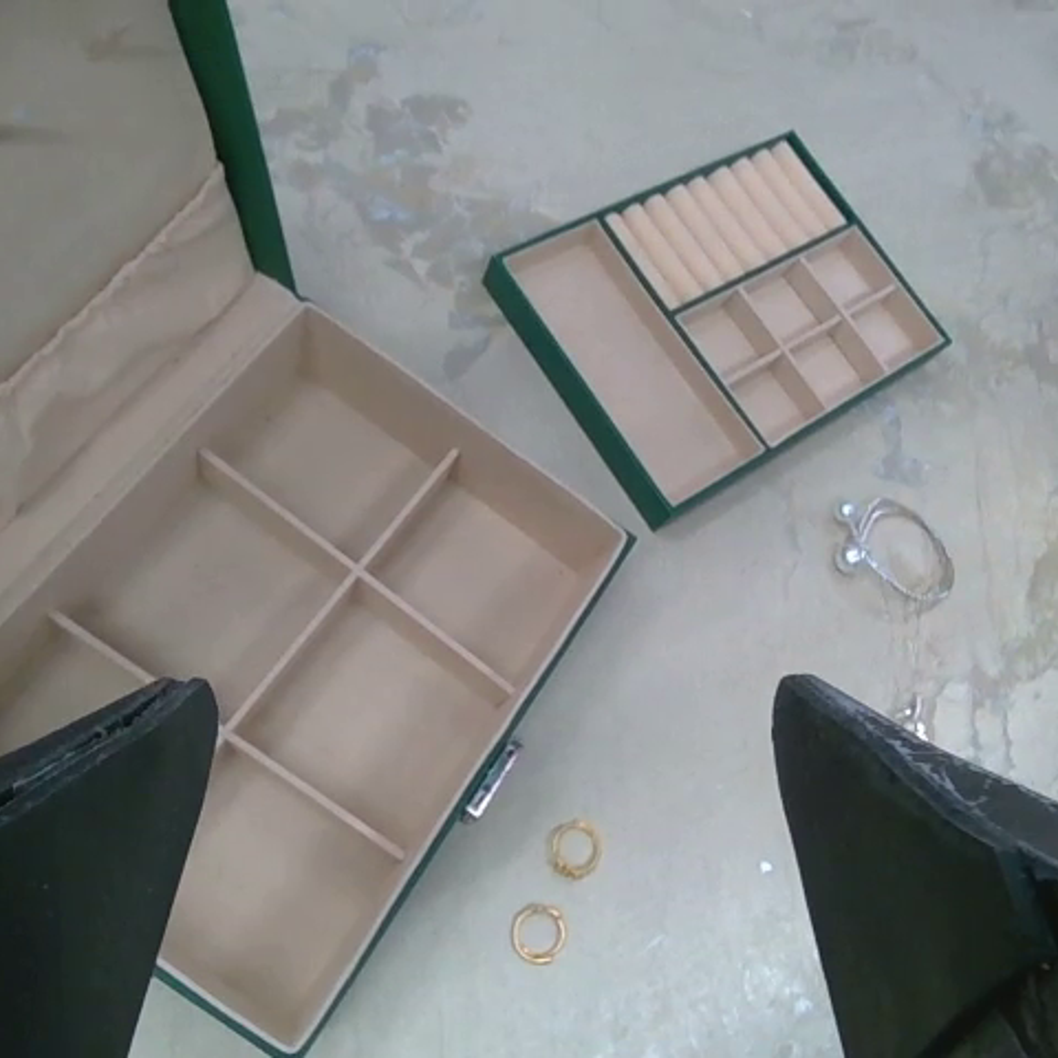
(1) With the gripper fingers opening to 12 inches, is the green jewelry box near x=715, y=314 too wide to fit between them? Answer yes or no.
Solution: No.
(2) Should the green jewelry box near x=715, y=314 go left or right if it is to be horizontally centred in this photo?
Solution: Left.
